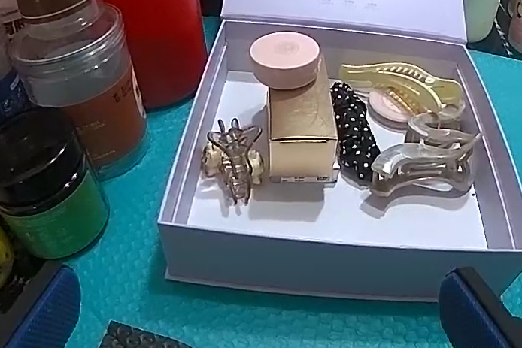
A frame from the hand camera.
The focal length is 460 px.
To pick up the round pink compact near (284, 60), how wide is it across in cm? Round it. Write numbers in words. five centimetres
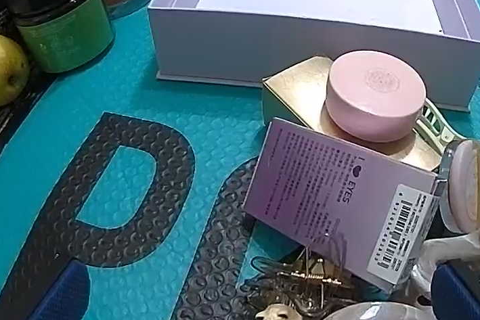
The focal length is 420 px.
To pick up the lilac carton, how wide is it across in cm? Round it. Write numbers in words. five centimetres
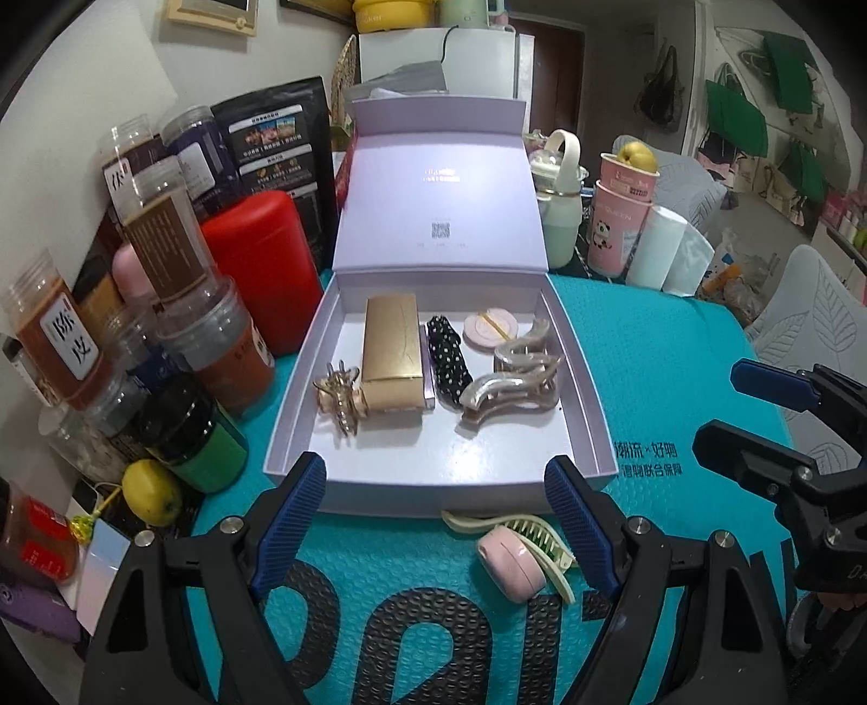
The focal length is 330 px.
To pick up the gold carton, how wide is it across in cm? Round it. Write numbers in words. four centimetres
